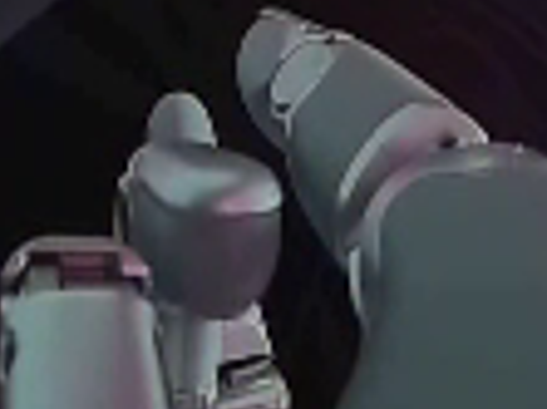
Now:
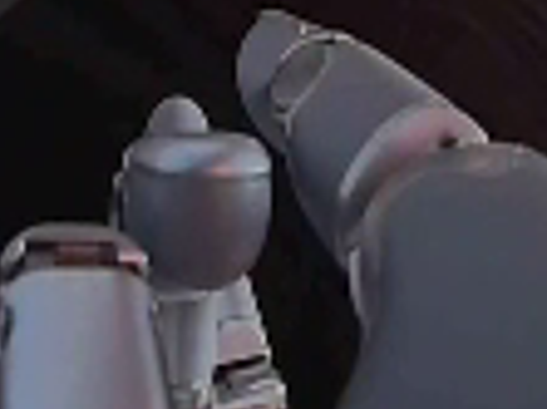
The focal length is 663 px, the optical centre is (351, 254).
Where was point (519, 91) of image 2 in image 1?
[521, 109]
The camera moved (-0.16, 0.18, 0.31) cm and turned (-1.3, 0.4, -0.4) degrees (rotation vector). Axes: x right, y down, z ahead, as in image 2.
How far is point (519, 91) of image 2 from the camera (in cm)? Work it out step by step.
Match in image 1: (521, 109)
Lens distortion: too large to triangulate
Estimated depth ≈ 153.4 cm
